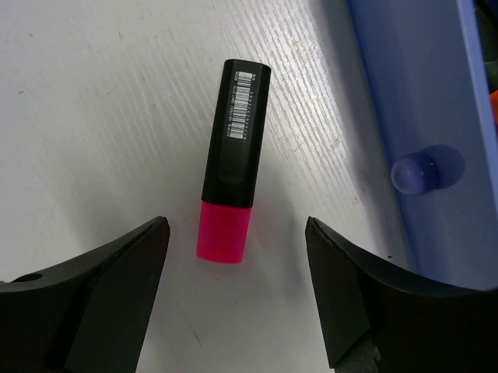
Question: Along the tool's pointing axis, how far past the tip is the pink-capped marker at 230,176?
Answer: ~0.023 m

